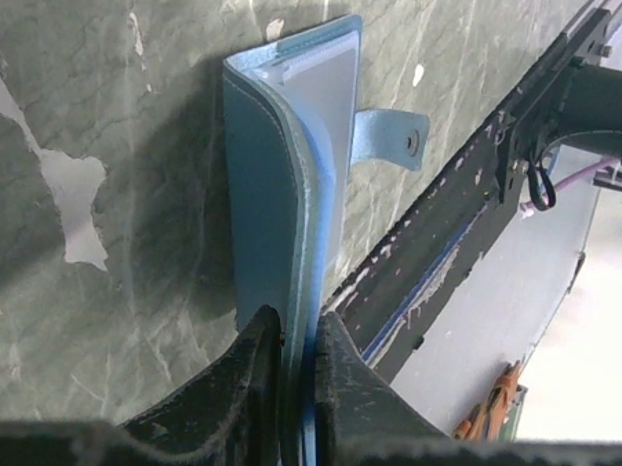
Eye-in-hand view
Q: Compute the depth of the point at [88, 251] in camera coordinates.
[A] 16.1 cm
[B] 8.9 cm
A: A
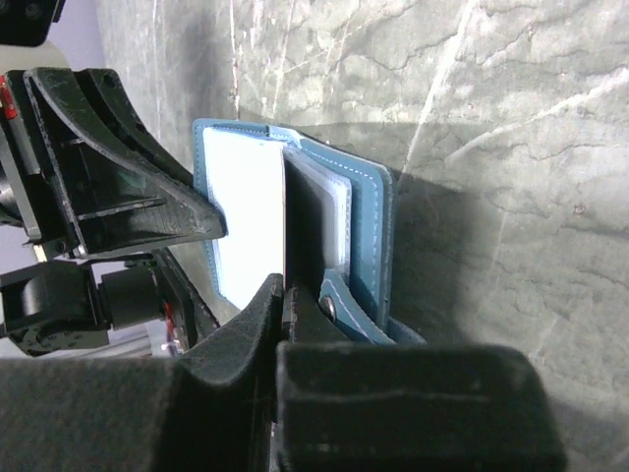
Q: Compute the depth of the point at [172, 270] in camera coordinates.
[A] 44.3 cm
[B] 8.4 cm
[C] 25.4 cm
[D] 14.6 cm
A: A
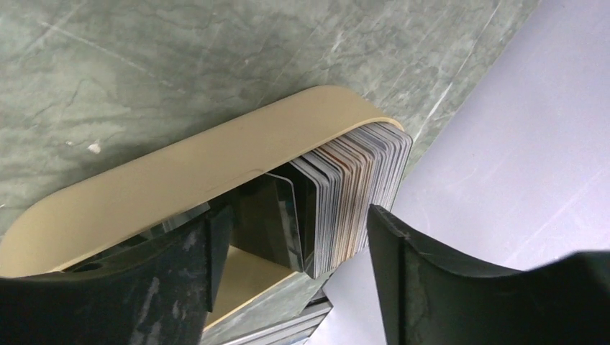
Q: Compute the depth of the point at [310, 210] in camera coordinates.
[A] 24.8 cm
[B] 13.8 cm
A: B
